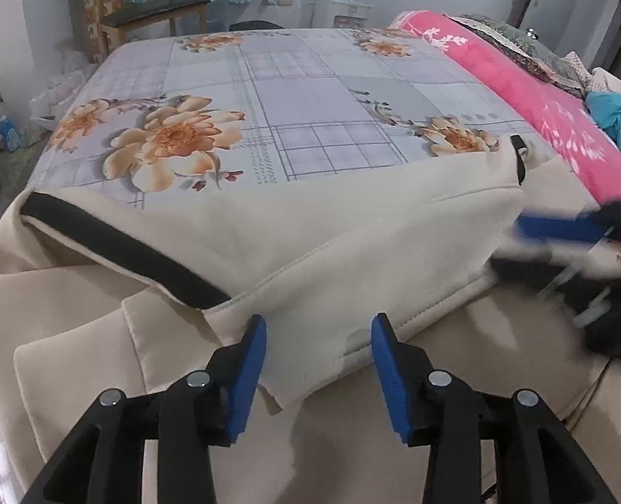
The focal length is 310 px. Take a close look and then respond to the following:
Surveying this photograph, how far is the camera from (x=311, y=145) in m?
0.231

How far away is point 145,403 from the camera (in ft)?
0.229

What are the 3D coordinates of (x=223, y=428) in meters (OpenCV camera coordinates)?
(-0.021, 0.043, 0.063)

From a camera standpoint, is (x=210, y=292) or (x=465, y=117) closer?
(x=210, y=292)

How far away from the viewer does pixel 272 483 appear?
0.089m

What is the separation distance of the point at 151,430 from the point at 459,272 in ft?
0.484

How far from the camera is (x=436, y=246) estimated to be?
14.3cm

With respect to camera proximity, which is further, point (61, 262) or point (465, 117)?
point (465, 117)

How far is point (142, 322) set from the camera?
11.1cm

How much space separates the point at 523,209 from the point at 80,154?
353 mm

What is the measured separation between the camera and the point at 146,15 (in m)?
0.740

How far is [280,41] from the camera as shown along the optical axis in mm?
382

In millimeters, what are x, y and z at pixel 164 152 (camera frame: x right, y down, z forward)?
(-114, -77, 209)

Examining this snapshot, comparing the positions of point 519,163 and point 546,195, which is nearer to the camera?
point 519,163

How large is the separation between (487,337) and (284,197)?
13.7cm

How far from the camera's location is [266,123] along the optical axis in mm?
243

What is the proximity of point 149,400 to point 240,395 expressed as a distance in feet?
0.091
